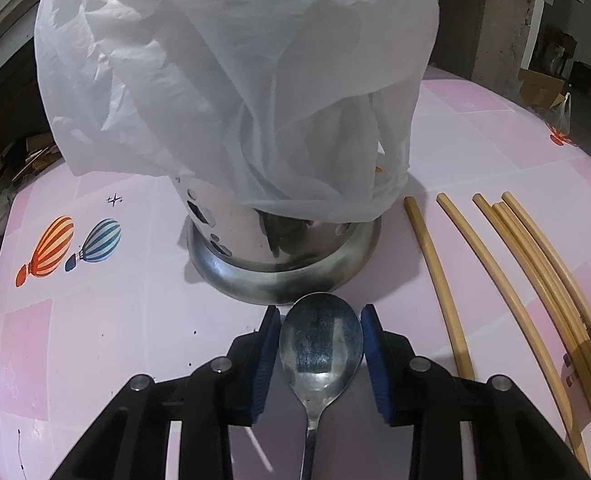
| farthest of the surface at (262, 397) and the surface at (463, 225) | The surface at (463, 225) |
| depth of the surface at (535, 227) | 14.0 cm |
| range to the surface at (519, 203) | 15.9 cm |
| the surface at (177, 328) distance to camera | 13.3 cm |
